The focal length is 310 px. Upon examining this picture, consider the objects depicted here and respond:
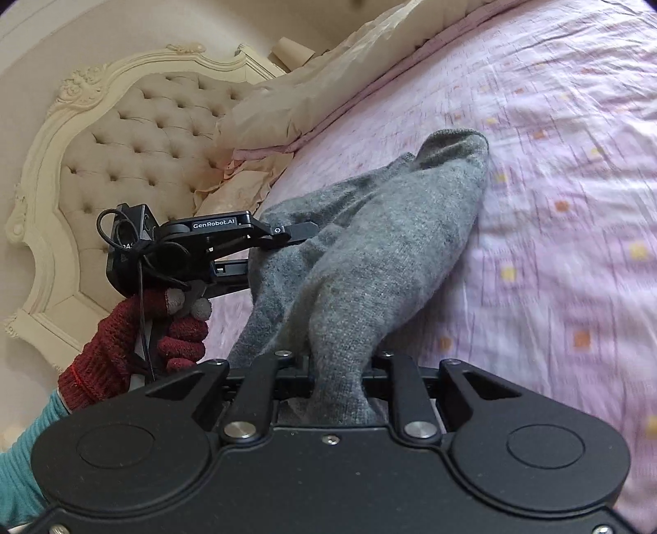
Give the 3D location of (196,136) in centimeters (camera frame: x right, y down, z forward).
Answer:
(-55.8, -54.3, 109.1)

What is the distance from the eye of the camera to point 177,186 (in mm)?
1013

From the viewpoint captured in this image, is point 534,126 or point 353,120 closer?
point 534,126

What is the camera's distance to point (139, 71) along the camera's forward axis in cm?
95.1

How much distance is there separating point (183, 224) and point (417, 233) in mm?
173

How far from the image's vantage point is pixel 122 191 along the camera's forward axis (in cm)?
87.5

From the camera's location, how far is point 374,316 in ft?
0.36

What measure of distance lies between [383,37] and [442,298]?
0.61 metres

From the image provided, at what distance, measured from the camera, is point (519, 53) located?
0.23m

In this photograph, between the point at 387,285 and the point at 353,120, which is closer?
the point at 387,285

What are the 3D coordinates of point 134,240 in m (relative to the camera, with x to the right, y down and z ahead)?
(-0.167, -0.024, 0.219)

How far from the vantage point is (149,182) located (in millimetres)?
947

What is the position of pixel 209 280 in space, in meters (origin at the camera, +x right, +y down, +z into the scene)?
(-0.107, 0.010, 0.252)

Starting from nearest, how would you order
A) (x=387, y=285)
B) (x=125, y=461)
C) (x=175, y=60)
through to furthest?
(x=125, y=461) → (x=387, y=285) → (x=175, y=60)

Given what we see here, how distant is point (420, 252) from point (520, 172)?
99 mm

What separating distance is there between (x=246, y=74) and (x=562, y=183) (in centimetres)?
166.2

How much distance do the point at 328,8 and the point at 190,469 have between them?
2570 mm

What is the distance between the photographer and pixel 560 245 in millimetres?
115

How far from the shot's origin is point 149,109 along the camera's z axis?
0.97m

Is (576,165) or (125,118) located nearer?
(576,165)

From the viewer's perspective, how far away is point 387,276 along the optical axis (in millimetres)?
118

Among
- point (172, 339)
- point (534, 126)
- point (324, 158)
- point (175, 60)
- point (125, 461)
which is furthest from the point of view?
point (175, 60)

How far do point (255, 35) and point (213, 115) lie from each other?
812mm
